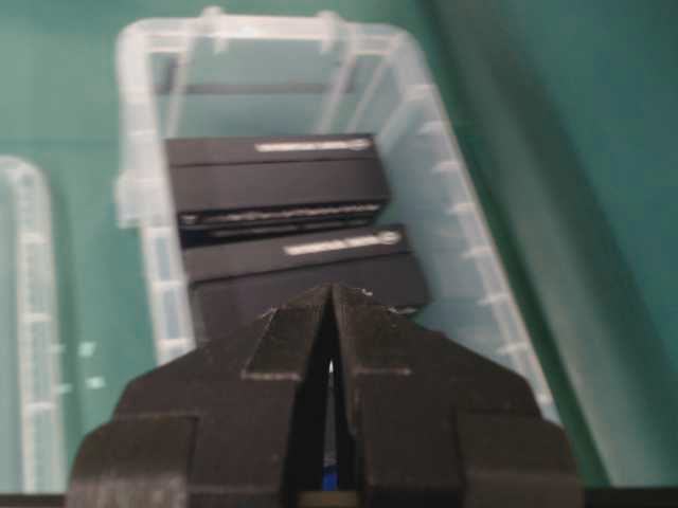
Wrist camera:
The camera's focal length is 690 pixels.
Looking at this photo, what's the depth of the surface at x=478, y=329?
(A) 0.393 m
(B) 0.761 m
(A)
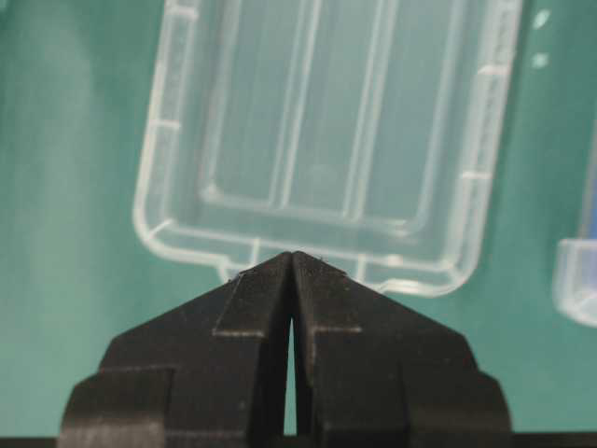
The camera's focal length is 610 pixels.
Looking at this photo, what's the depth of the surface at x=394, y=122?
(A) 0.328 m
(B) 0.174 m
(A)
